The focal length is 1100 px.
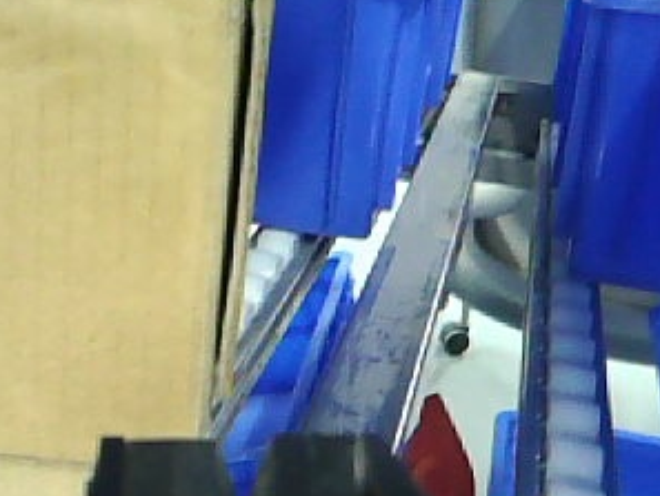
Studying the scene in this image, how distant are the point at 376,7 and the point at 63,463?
34.4 centimetres

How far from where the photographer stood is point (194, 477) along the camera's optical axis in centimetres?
10.6

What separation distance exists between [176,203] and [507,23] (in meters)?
0.752

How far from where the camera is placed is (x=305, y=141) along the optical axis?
65.4 cm

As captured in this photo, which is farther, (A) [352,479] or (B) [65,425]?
(B) [65,425]

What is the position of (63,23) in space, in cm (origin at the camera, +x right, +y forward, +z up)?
(-7.3, 29.8, 6.2)

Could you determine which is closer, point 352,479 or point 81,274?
point 352,479

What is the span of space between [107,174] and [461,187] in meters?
0.462

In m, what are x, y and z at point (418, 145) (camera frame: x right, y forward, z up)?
(0.063, 0.797, 0.074)

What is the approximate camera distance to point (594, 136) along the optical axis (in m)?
0.629

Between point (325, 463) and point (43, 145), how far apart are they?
224mm

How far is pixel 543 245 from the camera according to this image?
676mm

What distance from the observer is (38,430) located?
35.0 centimetres

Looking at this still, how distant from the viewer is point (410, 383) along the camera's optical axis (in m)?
0.503

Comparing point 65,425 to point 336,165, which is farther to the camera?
point 336,165

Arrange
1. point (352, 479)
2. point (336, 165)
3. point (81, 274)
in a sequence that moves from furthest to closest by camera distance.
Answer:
1. point (336, 165)
2. point (81, 274)
3. point (352, 479)

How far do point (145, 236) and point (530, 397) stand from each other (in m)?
0.265

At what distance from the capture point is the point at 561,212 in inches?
26.79

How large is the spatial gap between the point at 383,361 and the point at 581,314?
14.5cm

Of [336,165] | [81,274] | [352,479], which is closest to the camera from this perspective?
[352,479]

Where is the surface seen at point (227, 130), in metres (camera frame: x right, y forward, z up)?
(-0.029, 0.313, 0.034)

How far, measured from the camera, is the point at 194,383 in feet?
1.129

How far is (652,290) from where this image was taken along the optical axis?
2.117 ft
